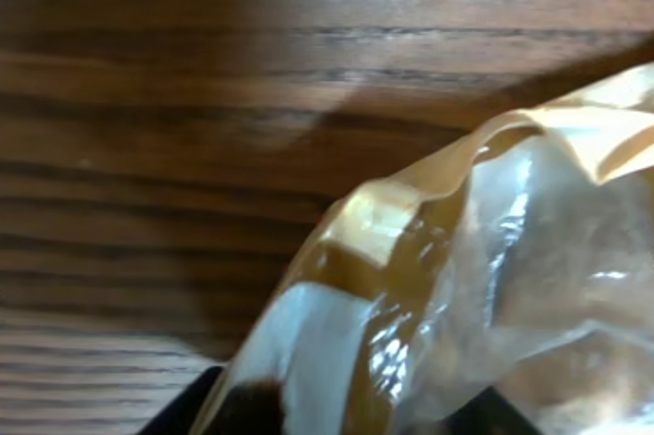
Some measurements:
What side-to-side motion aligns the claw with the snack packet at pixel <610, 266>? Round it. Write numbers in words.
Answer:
Right by five centimetres.
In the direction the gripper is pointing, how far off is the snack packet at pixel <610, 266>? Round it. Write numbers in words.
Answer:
One centimetre.
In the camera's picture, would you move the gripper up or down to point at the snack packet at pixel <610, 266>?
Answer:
Up.
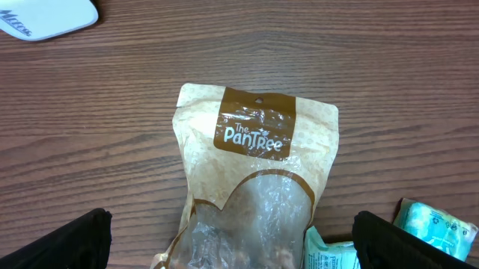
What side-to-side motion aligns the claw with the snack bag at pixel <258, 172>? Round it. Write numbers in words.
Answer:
Right by two centimetres.
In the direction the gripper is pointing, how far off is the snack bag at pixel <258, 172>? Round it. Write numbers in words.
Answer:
Eleven centimetres.
